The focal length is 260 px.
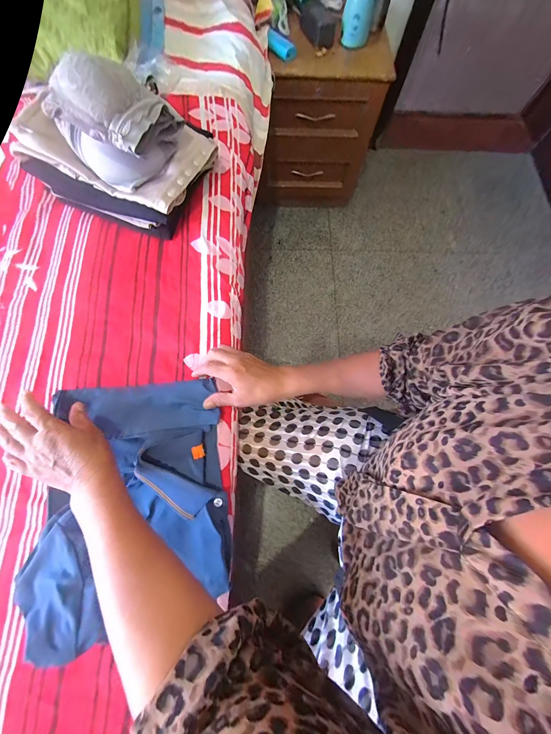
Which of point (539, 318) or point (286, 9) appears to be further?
point (286, 9)

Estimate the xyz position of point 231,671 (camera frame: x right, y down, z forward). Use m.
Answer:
(-0.031, 0.213, 0.183)

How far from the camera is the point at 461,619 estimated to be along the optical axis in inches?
6.25

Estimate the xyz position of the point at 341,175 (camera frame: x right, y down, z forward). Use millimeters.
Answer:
(263, -762, 1037)

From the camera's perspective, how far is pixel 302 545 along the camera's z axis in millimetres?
785

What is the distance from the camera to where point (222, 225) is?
527 millimetres

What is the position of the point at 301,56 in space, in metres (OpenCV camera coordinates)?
(0.080, -0.944, 0.794)

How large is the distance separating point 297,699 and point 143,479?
11.67 inches

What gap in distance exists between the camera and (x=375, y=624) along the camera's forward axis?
0.202 m

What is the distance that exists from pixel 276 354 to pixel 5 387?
685mm

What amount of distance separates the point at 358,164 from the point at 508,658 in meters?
1.308

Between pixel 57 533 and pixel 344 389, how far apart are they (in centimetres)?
44.5

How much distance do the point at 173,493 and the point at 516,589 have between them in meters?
0.368

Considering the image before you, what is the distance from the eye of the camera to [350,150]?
37.76 inches

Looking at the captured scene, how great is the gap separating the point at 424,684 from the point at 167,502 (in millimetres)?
328

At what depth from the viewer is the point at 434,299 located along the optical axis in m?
1.083

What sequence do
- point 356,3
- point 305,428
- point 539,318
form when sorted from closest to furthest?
1. point 539,318
2. point 305,428
3. point 356,3

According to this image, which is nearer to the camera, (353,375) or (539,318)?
(539,318)

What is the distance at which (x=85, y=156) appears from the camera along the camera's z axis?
44.7 cm

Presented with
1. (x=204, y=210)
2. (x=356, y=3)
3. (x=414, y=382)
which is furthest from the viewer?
(x=356, y=3)

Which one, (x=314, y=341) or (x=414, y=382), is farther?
(x=314, y=341)

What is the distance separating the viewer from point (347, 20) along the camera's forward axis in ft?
2.407

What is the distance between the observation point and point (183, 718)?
0.522 ft
